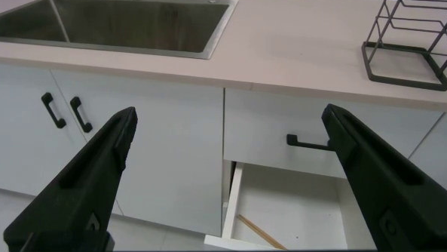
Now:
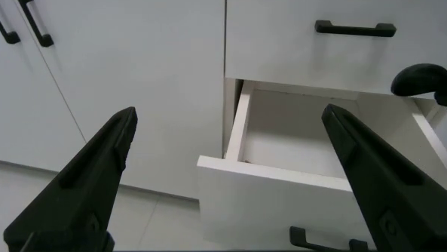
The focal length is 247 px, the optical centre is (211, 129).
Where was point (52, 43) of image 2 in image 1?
[91, 128]
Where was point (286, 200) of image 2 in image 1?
out of view
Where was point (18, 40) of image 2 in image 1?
[65, 124]
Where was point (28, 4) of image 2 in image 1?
[78, 107]
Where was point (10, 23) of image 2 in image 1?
[61, 114]
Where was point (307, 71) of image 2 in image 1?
[283, 160]
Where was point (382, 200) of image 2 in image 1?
on the gripper
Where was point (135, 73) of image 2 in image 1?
[155, 151]
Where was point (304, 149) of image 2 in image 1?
[285, 202]
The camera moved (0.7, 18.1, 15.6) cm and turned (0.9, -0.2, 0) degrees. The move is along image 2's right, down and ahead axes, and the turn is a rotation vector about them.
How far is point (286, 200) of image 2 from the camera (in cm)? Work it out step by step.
Match in image 1: out of view, so can't triangulate
Depth ≈ 32.0 cm
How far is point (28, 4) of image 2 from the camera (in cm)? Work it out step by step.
Match in image 1: (78, 107)
Lens distortion: small
With the camera's turn undone = (78, 107) rotated by (-0.9, 0.2, 0) degrees = (79, 111)
Disparity in y = 111 − 4 = 107 px
Pixels from centre = 111 − 129 = -18 px
Depth = (focal length × move down − pixels from centre × move ahead) ÷ disparity = (247 × 18.1 − (-18) × 15.6) ÷ 107 = (4470.7 − (-280.8)) ÷ 107 = 4751.5 ÷ 107 = 44.4 cm
